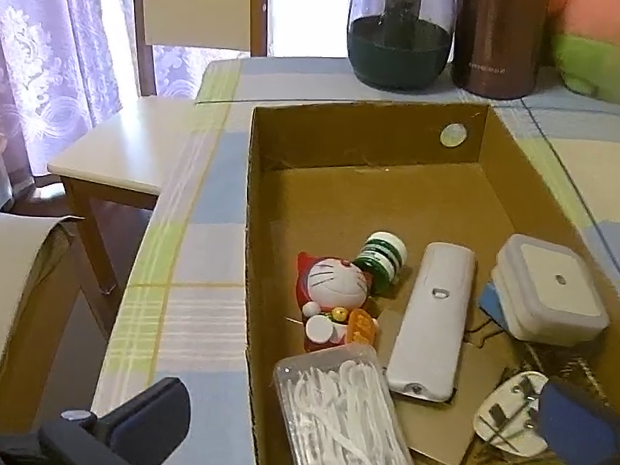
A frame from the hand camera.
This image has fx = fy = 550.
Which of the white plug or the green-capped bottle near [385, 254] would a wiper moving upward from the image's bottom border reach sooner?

the white plug

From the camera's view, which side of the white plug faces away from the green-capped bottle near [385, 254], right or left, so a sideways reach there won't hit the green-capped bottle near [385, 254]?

right

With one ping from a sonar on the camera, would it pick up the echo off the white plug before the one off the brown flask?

yes

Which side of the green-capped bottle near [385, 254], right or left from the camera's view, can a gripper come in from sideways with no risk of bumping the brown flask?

left

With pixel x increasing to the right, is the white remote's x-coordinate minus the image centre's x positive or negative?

positive

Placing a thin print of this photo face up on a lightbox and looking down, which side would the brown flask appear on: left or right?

right

